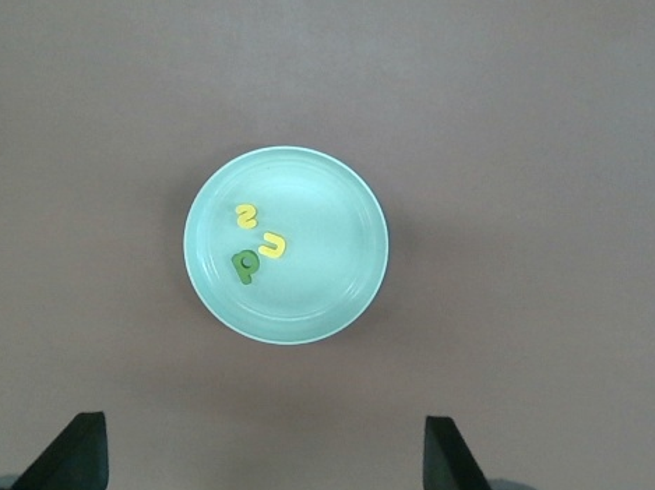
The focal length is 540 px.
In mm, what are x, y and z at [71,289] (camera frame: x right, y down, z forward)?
(-266, 47, 552)

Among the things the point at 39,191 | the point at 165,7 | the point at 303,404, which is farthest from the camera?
the point at 303,404

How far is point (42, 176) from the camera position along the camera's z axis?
0.523m

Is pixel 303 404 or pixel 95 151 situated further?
pixel 303 404

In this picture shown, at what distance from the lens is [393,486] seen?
0.613 metres

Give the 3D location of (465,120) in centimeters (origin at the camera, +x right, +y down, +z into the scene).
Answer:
(13.2, -11.9, 52.0)

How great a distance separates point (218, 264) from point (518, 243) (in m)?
0.303

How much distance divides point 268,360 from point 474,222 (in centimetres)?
25.6

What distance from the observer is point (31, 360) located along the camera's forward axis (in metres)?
0.569

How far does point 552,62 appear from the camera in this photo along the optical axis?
0.509 m

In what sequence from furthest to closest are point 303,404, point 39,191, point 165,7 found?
point 303,404, point 39,191, point 165,7

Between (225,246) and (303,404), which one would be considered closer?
(225,246)

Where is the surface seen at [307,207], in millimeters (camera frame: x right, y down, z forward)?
(-20, -37, 533)

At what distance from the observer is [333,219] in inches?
21.11

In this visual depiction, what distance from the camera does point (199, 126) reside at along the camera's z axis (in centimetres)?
51.6

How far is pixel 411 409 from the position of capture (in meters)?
0.590

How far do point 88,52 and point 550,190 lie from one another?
46.6 cm

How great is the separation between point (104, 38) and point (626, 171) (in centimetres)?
51.8

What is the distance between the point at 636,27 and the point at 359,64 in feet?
0.845

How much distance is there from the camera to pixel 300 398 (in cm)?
58.5

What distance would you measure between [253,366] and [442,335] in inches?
7.92

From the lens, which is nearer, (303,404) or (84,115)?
(84,115)

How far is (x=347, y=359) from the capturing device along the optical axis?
22.66 inches
